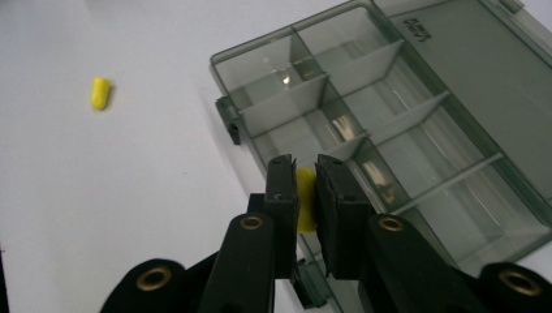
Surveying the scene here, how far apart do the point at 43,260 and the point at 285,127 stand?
0.191 meters

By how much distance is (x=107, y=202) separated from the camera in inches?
8.00

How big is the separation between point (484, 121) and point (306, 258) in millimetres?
176

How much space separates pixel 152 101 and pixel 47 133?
8.7 centimetres

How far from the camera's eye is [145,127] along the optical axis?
8.85 inches

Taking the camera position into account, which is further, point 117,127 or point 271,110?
point 117,127

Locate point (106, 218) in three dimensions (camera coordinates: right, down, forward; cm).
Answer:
(-12.0, 4.4, 19.9)

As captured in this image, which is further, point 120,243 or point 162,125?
point 162,125

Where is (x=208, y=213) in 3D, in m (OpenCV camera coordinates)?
(-0.047, 0.040, 0.199)

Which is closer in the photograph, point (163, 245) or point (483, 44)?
point (163, 245)

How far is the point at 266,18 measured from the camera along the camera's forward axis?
26.3 cm

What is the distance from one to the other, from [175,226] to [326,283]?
0.360ft

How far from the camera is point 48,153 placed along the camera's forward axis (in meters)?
0.219

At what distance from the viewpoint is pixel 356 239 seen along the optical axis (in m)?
0.068

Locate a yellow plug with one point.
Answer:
(306, 196)

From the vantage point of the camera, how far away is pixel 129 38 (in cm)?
25.9

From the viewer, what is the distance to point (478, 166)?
0.538 feet

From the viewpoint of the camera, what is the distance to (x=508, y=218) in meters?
0.187
